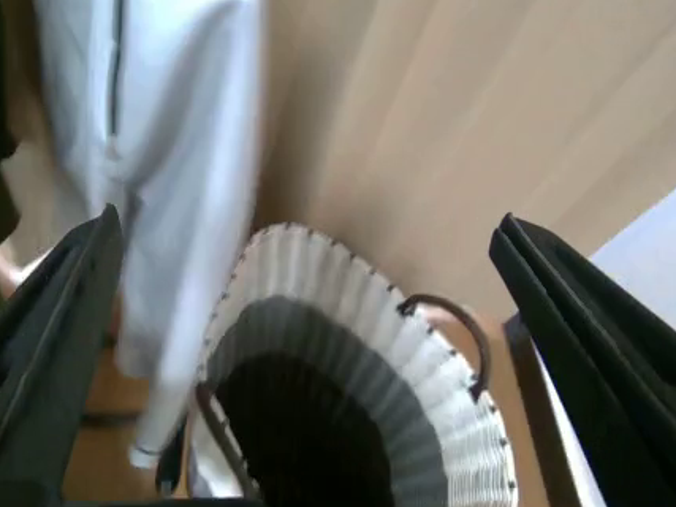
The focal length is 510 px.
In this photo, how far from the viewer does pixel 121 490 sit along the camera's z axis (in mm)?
845

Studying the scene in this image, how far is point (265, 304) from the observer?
2.908ft

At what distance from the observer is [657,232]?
0.973 metres

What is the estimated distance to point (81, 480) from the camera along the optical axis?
83.0 cm

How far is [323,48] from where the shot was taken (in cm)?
72.2

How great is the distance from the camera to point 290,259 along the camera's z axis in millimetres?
838

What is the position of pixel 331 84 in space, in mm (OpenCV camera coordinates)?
(-11, -254, 782)

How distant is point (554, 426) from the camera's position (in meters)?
1.155

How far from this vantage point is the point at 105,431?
0.891 metres

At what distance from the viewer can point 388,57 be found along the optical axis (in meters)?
0.759
